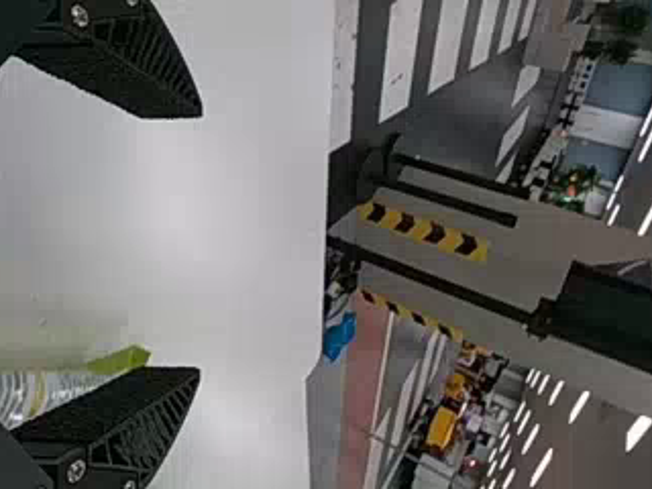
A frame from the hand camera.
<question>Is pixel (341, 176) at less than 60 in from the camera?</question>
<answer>No</answer>
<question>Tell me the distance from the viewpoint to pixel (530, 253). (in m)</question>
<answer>Estimated at 2.411 m.</answer>
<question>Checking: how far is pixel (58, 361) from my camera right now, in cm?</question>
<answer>36.7 cm, roughly.</answer>
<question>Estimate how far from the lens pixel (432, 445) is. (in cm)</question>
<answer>Estimated at 913.2 cm.</answer>
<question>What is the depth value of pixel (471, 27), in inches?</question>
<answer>That's 129.6 in.</answer>
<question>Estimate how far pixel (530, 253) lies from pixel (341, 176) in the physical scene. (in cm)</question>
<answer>Around 115.4 cm.</answer>
